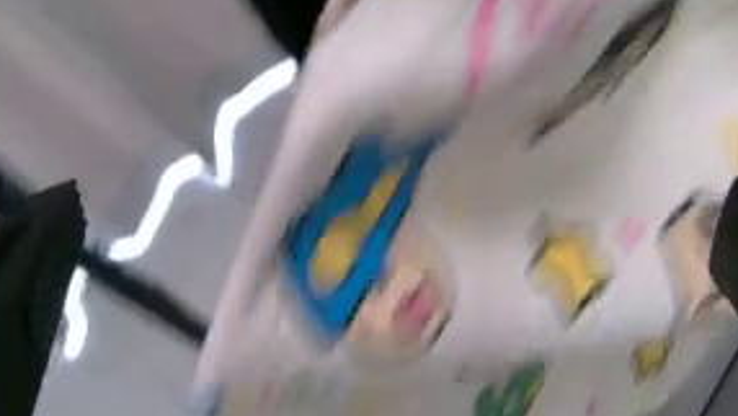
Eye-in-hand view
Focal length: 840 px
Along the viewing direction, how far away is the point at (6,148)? Approximately 55 inches
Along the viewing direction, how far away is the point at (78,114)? Approximately 58 inches
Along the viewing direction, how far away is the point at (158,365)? Approximately 53 inches
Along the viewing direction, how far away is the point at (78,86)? Approximately 57 inches
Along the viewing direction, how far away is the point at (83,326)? Approximately 57 inches
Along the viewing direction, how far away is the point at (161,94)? Approximately 63 inches
